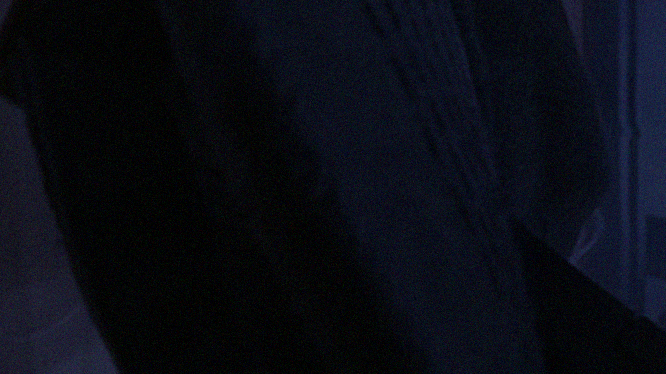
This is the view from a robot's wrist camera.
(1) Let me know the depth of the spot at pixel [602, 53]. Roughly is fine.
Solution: 342 mm
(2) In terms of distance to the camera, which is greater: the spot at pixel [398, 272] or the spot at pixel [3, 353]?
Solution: the spot at pixel [3, 353]
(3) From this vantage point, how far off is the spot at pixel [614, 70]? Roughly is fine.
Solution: 348 mm
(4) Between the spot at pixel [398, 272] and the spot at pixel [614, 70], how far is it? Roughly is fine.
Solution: 321 mm
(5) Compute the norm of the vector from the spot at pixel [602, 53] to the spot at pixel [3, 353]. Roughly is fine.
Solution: 264 mm
